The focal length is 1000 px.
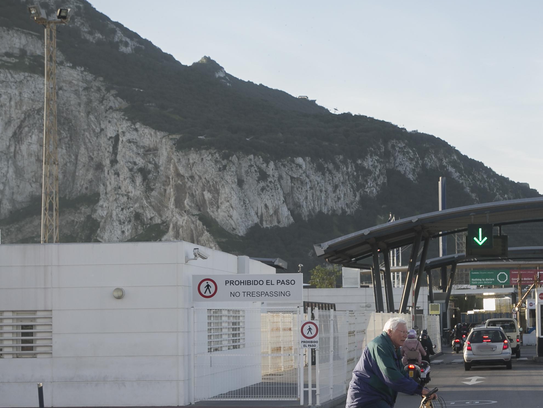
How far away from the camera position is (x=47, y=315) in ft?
80.9

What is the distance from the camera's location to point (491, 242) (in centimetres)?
4146

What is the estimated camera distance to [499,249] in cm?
4171

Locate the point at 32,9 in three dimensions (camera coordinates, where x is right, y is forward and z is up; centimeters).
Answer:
(-1015, 4502, 829)

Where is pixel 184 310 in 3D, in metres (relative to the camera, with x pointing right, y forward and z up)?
(-2.03, 23.88, -2.54)

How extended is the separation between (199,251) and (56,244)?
3.38 metres

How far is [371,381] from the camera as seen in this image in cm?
904

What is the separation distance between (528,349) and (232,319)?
28656mm

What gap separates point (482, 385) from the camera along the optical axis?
1135 inches

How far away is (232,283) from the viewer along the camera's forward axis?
23468 millimetres

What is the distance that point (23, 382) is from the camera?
80.6 ft

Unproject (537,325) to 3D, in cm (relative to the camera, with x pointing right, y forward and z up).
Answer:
(1290, 4694, -587)

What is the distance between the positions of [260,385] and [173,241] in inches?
217

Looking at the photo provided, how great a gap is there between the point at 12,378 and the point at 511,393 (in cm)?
1239

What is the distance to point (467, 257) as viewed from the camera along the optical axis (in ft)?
182

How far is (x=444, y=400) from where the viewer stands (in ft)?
79.8

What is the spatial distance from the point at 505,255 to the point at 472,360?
1048 cm

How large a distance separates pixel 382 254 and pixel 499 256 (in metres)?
16.8
